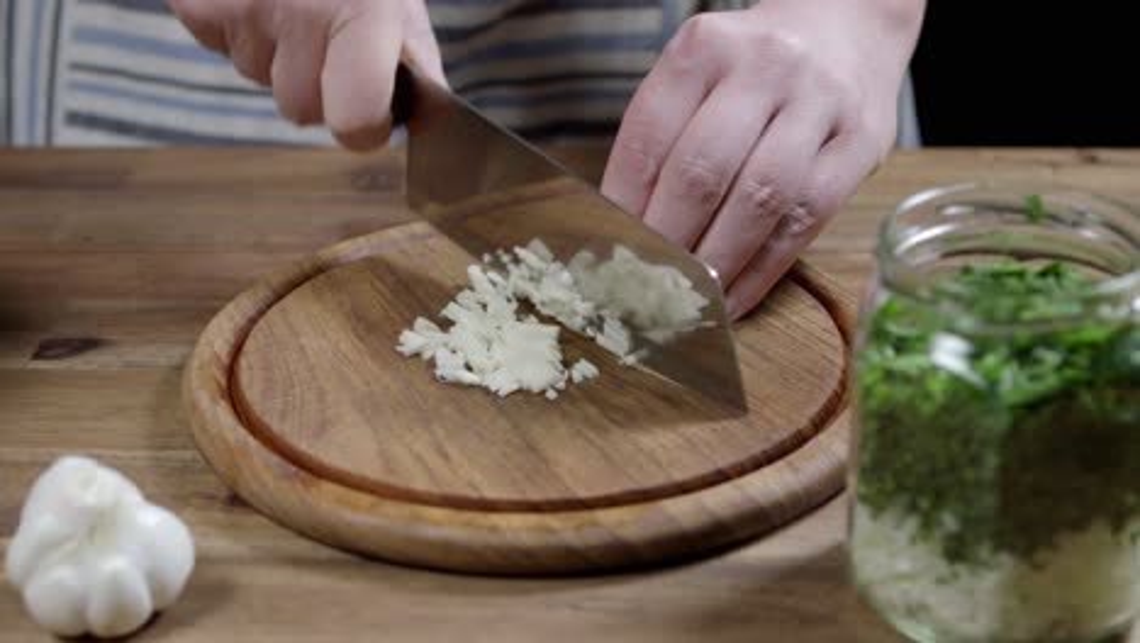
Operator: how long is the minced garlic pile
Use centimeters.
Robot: 11.4 centimeters
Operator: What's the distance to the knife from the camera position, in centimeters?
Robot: 90.5 centimeters
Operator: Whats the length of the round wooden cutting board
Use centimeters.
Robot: 23.1 centimeters
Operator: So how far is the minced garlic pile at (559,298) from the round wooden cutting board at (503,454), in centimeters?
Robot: 11.0 centimeters
